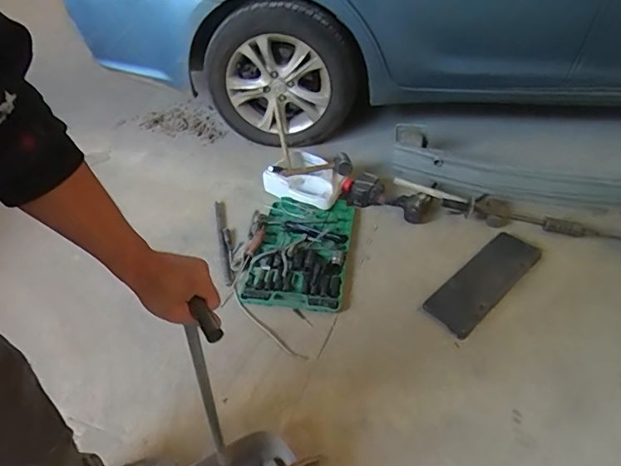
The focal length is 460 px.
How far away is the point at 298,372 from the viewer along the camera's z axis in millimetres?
1212

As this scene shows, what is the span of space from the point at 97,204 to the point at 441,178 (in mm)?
1351

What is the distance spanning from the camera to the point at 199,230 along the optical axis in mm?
1810

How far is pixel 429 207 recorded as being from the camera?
1588 millimetres

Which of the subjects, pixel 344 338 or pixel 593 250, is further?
pixel 593 250

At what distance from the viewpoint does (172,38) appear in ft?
5.73

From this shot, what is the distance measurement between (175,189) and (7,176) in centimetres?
156.4

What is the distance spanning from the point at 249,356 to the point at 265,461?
29.1 cm

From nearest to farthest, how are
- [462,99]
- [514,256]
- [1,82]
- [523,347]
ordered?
[1,82] < [523,347] < [514,256] < [462,99]

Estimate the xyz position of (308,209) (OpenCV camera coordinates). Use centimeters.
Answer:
(-0.6, -8.3, 162.5)

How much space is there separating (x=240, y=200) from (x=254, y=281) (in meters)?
0.45

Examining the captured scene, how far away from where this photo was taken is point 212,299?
0.53m

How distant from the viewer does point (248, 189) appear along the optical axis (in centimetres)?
178.6

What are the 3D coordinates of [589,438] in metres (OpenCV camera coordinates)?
(0.608, 0.448, 1.011)

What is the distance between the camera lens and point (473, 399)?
109.8 centimetres

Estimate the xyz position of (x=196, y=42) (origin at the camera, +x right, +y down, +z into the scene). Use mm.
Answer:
(-430, -720, 1753)

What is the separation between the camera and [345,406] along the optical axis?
1.13 m

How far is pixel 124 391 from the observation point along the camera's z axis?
116.7cm

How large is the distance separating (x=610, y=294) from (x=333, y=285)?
77.5 centimetres

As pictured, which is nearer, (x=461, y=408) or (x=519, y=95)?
(x=461, y=408)

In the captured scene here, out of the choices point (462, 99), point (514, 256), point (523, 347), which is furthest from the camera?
point (462, 99)

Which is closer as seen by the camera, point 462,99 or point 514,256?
point 514,256

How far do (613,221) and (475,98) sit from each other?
62.3 centimetres
